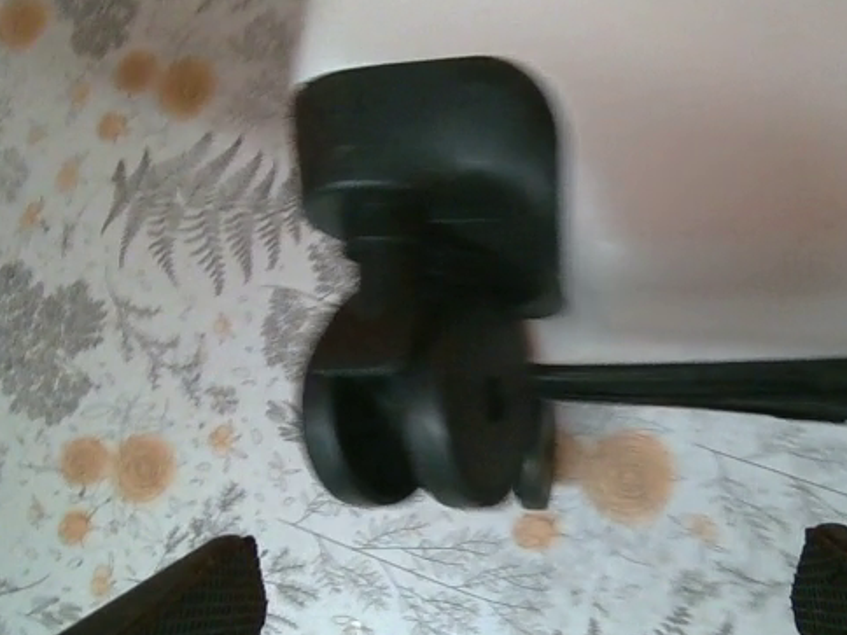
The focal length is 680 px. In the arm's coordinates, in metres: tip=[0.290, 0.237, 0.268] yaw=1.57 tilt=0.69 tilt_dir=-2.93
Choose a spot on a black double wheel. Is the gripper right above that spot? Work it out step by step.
Black double wheel: at (422, 413)
Spot straight below the gripper: (615, 497)
Offset right in the picture ~ -0.033 m
Offset up in the picture ~ 0.026 m
Picture right, in the arm's axes = (cos(yaw), sin(yaw)) = (cos(1.57), sin(1.57)) = (0.001, 1.000)
Picture up, in the arm's axes = (-sin(yaw), cos(yaw)) = (-1.000, 0.001)
Move = offset right * picture right + offset up * picture up = -0.033 * (0.001, 1.000) + 0.026 * (-1.000, 0.001) = (-0.026, -0.033) m
New position = tip + move = (0.290, 0.237) + (-0.026, -0.033) = (0.264, 0.204) m
Length of the move = sqrt((-0.026)**2 + (-0.033)**2) = 0.042 m
Lined up (within 0.02 m)? 0.042 >= 0.02, so no
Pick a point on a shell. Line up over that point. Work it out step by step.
Shell: at (793, 104)
Spot straight below the gripper: (615, 497)
Offset right in the picture ~ 0.051 m
Offset up in the picture ~ 0.087 m
Picture right, in the arm's axes = (cos(yaw), sin(yaw)) = (cos(1.57), sin(1.57)) = (0.001, 1.000)
Picture up, in the arm's axes = (-sin(yaw), cos(yaw)) = (-1.000, 0.001)
Move = offset right * picture right + offset up * picture up = 0.051 * (0.001, 1.000) + 0.087 * (-1.000, 0.001) = (-0.087, 0.051) m
New position = tip + move = (0.290, 0.237) + (-0.087, 0.051) = (0.203, 0.288) m
Length of the move = sqrt((-0.087)**2 + 0.051**2) = 0.101 m
Lined up before the move (within 0.02 m)? 0.101 >= 0.02, so no
